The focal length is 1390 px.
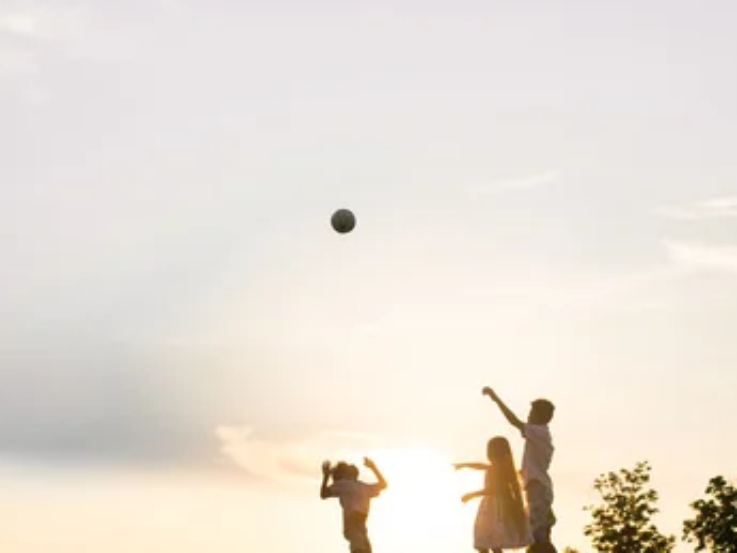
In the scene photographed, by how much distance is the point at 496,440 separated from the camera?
106ft

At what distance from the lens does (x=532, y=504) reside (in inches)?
1242

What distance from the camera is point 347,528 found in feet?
121

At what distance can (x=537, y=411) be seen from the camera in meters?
31.6

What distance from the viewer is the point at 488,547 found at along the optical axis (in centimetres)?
3240

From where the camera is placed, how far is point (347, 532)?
37066 millimetres

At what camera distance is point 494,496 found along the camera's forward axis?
3210cm
